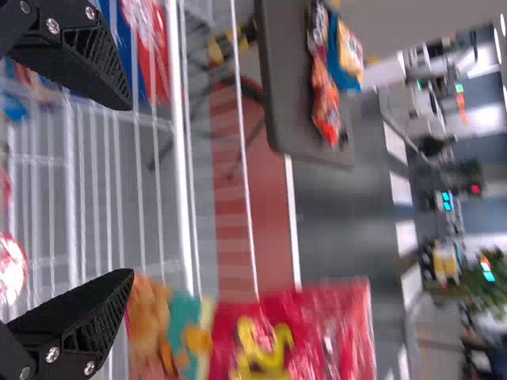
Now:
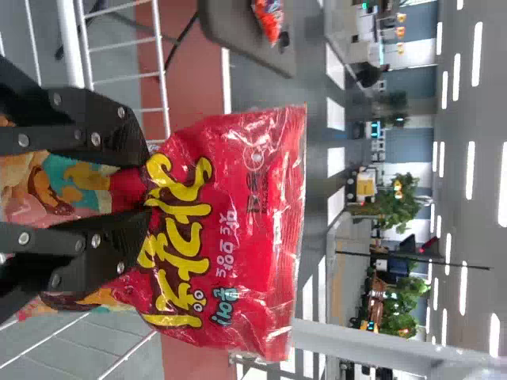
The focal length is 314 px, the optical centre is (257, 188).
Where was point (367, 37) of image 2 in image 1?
[425, 111]
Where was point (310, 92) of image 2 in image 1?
[371, 169]
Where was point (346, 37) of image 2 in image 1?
[403, 114]
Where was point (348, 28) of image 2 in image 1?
[404, 106]
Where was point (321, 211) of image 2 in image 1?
[395, 295]
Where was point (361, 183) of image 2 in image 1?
[439, 260]
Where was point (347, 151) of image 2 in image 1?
[418, 225]
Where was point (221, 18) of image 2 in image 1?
[286, 136]
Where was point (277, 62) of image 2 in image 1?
[338, 159]
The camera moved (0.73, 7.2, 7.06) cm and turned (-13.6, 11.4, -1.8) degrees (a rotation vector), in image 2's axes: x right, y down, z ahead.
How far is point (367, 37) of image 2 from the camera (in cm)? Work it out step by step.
Same point in image 1: (425, 111)
Lens distortion: small
Corrected for the turn = (425, 111) rotated by (13.6, -11.4, 1.8) degrees = (365, 41)
Parallax in y = 41 - 37 = 4 px, too small to triangulate
Depth ≈ 650.6 cm
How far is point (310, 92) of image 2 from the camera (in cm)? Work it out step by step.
Same point in image 1: (371, 169)
Lens distortion: small
Corrected for the turn = (371, 169) rotated by (13.6, -11.4, 1.8) degrees = (309, 97)
Parallax in y = 97 - 92 = 5 px, too small to triangulate
Depth ≈ 451.0 cm
